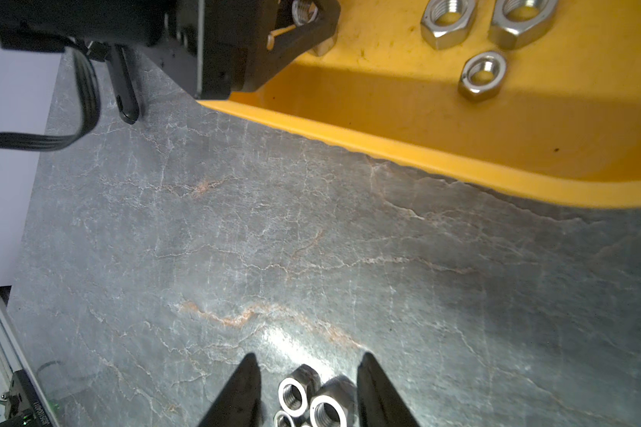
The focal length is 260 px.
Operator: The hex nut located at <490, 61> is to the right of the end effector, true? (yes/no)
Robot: Yes.
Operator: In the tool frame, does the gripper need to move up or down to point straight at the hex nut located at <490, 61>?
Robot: In the gripper's own frame, pointing straight at the hex nut located at <490, 61> requires the gripper to move up.
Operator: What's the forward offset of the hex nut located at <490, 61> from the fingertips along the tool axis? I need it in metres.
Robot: Around 0.083 metres to go.
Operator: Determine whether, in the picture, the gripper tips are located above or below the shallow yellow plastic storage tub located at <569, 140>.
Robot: The gripper tips appear below the shallow yellow plastic storage tub located at <569, 140> in the picture.
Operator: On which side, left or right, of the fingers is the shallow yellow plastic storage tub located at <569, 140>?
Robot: Right!
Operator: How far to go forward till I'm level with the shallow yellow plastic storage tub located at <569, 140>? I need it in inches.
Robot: Roughly 2.2 inches.
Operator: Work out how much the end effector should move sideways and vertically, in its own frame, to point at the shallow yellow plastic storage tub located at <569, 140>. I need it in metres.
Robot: It's 0.116 metres right and 0.068 metres up in the gripper's frame.
